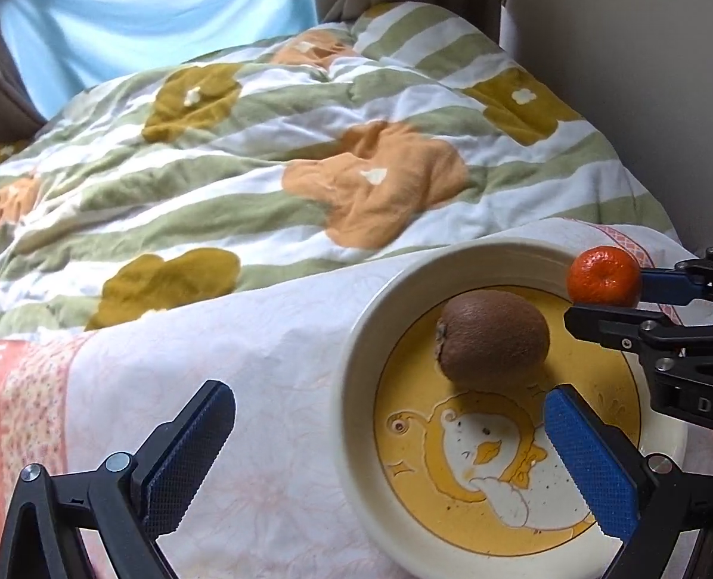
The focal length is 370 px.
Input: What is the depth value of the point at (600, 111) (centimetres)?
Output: Roughly 70.5cm.
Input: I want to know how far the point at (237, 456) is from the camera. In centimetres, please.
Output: Roughly 18.4cm from the viewpoint.
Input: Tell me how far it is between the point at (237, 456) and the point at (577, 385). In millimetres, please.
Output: Around 199mm.
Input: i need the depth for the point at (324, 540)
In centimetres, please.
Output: Its depth is about 15.8cm.
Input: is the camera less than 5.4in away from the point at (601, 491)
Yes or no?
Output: yes
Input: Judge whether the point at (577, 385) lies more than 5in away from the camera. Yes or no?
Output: yes
